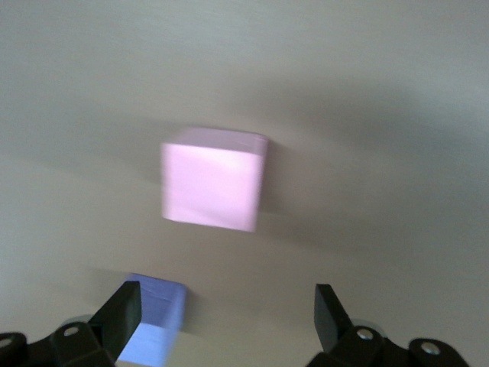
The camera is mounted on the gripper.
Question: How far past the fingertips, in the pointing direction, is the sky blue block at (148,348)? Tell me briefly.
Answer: Around 4.4 in to go.

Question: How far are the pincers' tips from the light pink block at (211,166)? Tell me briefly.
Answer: Around 3.4 in, I'd say.

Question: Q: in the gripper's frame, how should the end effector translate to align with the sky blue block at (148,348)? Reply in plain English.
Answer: 3.3 in to the left and 4.1 in down, then it's aligned.

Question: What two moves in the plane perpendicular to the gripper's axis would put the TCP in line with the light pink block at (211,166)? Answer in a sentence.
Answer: To line the gripper up with the light pink block at (211,166) in its own frame, it should move 0.6 in to the left and 2.9 in up.

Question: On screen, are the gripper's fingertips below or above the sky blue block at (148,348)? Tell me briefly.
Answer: In the photo, the gripper's fingertips are above the sky blue block at (148,348).

